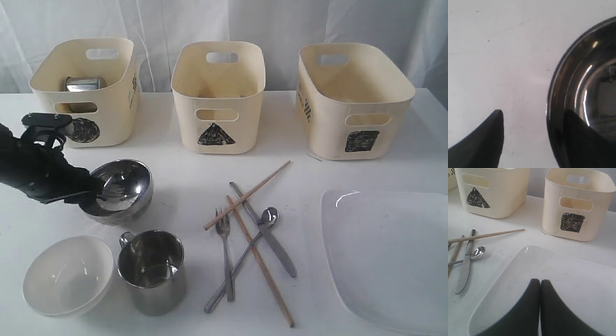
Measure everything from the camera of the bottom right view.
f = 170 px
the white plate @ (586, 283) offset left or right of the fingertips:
Right: 94 millimetres
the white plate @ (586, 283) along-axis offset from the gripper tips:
198 millimetres
